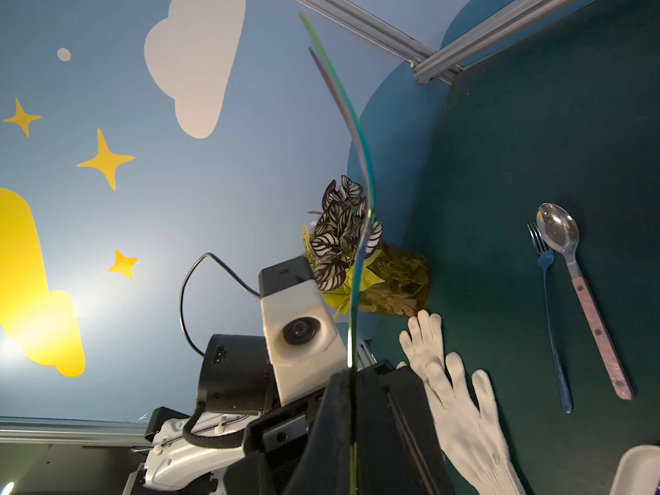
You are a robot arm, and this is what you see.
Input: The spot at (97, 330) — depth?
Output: 65.9cm
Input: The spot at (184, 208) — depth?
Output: 62.8cm
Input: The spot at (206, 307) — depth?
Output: 70.1cm
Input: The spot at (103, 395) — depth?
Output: 70.1cm
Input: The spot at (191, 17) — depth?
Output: 53.6cm
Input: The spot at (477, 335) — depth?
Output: 43.6cm
